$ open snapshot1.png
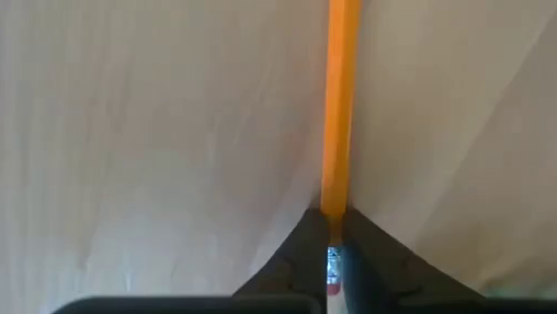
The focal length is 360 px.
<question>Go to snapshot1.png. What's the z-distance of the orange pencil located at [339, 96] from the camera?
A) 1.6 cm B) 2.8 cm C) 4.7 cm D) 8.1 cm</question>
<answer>D</answer>
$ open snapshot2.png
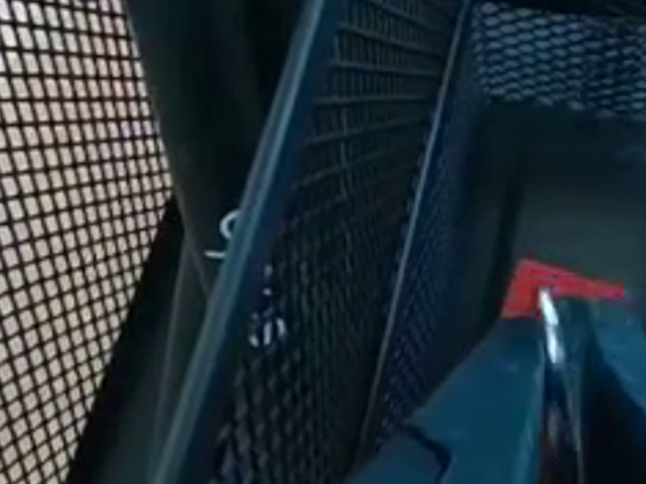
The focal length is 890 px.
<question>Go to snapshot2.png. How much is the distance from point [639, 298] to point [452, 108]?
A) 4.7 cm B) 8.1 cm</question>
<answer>A</answer>
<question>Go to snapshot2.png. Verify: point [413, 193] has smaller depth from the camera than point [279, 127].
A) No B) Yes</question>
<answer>A</answer>
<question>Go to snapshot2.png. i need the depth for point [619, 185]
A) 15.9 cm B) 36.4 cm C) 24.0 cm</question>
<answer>A</answer>
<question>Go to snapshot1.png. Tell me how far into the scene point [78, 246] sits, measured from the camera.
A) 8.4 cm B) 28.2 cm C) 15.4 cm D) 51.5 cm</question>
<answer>A</answer>
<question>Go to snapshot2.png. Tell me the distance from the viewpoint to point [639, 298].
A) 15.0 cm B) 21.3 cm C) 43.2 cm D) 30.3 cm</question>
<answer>A</answer>
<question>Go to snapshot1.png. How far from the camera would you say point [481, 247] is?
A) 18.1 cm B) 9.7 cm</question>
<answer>B</answer>
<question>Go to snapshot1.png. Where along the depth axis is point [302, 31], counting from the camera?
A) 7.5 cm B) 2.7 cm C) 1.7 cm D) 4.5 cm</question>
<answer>A</answer>
